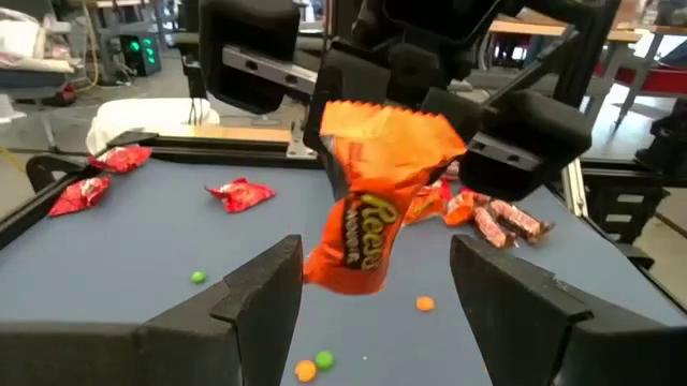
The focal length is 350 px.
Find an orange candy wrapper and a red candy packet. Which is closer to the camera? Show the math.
Orange candy wrapper: at (390, 143), depth ≈ 9.4 cm
Red candy packet: at (242, 194), depth ≈ 47.9 cm
Compare the depths: 9.4 < 47.9
Closer: orange candy wrapper
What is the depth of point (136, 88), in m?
3.494
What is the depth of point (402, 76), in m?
0.162
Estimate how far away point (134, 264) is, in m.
0.365
